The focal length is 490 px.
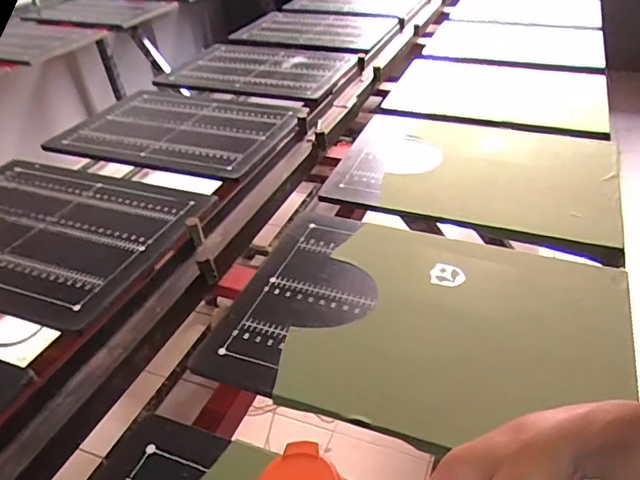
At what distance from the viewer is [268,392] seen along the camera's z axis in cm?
66.2

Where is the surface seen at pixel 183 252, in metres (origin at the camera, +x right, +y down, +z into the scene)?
(-0.241, 0.022, 0.895)

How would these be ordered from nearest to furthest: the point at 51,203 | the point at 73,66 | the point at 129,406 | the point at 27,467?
1. the point at 27,467
2. the point at 51,203
3. the point at 129,406
4. the point at 73,66

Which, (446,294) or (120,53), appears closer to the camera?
(446,294)

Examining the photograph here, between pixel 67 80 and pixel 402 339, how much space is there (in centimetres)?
233.4

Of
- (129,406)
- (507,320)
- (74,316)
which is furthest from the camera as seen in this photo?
(129,406)

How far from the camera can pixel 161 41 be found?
2.500 m

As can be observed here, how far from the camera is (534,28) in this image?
86.26 inches

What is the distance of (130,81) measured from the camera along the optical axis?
8.465 ft

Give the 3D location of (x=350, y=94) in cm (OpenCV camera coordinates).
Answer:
(8.7, -41.5, 139.0)

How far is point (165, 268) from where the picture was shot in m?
0.884

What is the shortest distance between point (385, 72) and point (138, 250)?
63.30 inches

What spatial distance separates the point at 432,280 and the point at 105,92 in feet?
7.877

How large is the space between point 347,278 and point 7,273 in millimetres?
589

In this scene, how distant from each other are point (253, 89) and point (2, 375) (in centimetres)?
100.4

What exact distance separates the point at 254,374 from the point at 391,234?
1.147ft

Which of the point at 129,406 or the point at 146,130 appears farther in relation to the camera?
the point at 129,406

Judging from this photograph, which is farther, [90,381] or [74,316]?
[74,316]

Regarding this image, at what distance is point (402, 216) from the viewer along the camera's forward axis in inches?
38.59

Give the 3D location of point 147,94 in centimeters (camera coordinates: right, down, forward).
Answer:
(-50.7, -43.0, 149.8)

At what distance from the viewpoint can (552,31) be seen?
5.958 ft

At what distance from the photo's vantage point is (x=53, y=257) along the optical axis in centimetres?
94.2

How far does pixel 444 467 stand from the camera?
1.152 feet
